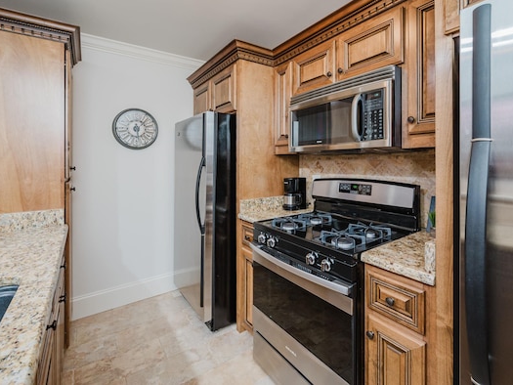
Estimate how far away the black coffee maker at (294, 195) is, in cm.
239.0
